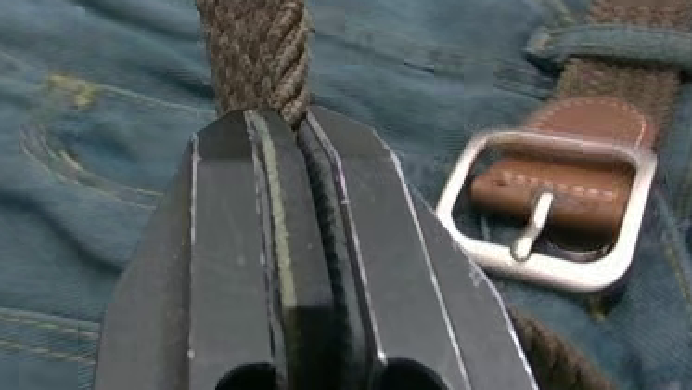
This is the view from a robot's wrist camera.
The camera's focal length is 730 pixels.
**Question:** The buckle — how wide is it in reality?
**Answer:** Around 0.047m

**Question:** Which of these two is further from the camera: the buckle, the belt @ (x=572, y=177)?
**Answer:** The belt

